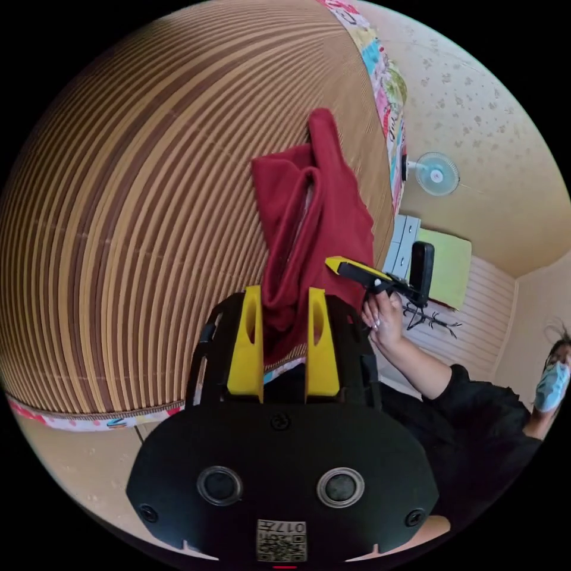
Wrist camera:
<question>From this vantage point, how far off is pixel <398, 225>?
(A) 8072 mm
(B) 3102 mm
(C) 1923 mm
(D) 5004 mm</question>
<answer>C</answer>
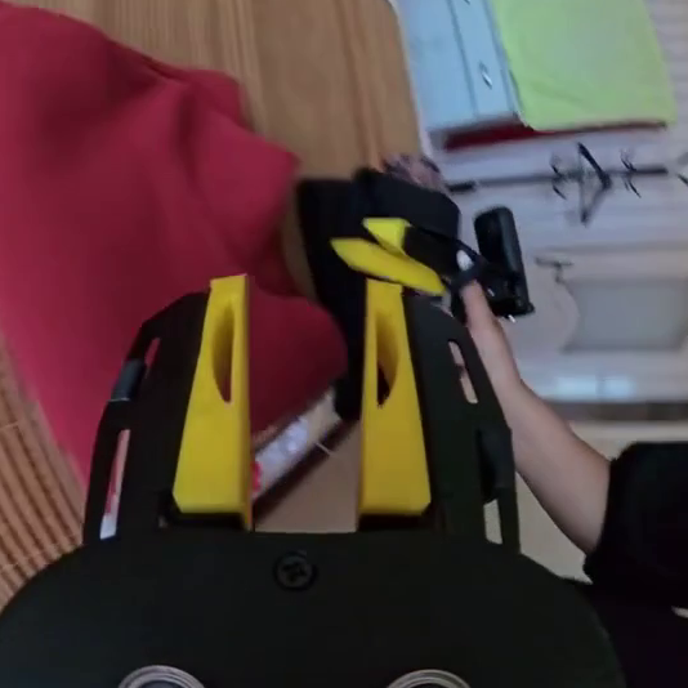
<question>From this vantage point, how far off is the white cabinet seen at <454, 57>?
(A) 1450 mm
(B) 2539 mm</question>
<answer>A</answer>
